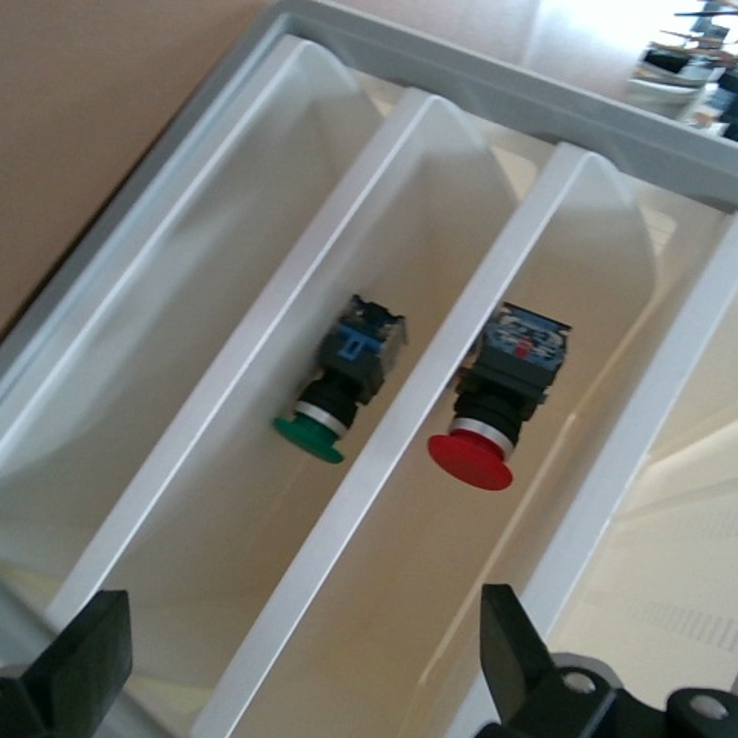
[request] The distance from the gripper fingertips to the red cap is what?
[reply] About 10.9 centimetres from the red cap.
